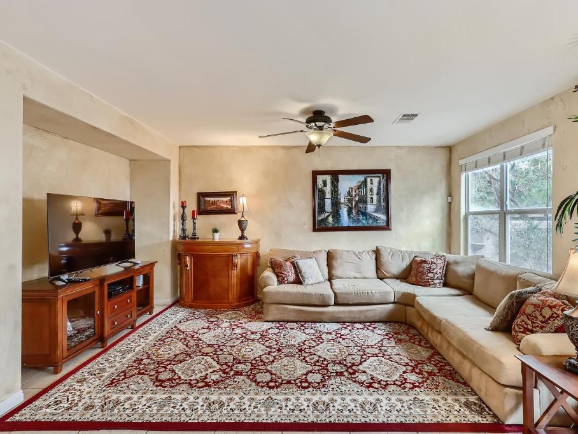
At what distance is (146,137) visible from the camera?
4003 millimetres

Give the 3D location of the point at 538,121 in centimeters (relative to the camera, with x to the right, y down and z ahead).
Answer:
(269, -103, 302)

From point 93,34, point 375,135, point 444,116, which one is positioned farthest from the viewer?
point 375,135

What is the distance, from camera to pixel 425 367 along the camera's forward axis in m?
2.63

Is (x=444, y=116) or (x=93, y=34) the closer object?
(x=93, y=34)

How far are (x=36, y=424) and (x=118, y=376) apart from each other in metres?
0.60

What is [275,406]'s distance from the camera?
214cm

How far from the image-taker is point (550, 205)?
9.69 ft

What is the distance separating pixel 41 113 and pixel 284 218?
130 inches

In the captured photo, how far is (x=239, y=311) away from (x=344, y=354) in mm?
1928

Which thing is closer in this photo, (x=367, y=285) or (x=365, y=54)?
(x=365, y=54)

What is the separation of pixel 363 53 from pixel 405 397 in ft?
8.60

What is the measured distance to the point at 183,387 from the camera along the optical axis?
2.42 metres

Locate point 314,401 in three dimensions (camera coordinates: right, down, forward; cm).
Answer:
(20, 138, 218)

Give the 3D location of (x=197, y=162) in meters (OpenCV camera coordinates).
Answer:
(-1.56, -0.93, 5.05)

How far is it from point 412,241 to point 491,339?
2.86 m

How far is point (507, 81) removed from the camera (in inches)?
99.8

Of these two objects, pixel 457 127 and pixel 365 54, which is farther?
pixel 457 127

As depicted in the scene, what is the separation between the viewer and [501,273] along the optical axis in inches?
122

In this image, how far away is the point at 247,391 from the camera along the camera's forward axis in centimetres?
233

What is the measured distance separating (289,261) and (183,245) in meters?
1.66

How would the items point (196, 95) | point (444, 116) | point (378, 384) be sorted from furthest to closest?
point (444, 116) → point (196, 95) → point (378, 384)

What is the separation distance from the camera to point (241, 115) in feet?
11.3
